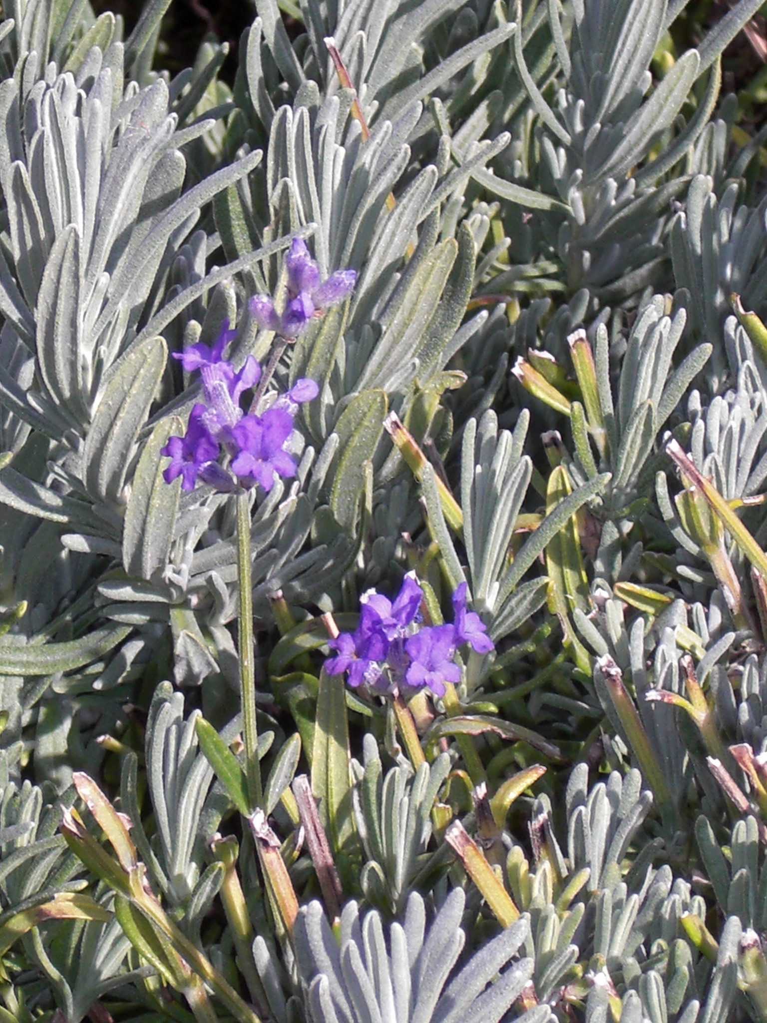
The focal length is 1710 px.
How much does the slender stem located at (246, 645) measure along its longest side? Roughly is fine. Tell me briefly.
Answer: About 5 cm.
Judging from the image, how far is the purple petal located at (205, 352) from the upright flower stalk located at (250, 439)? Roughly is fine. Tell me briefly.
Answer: About 3 cm, straight-line.
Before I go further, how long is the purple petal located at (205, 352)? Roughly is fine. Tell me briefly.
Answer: Estimated 1 cm.
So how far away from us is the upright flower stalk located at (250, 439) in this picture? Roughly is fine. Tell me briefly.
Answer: 28 cm or so.
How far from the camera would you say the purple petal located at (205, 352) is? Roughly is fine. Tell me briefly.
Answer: Roughly 30 cm from the viewpoint.
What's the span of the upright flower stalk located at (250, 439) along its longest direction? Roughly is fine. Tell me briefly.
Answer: 10 cm or so.
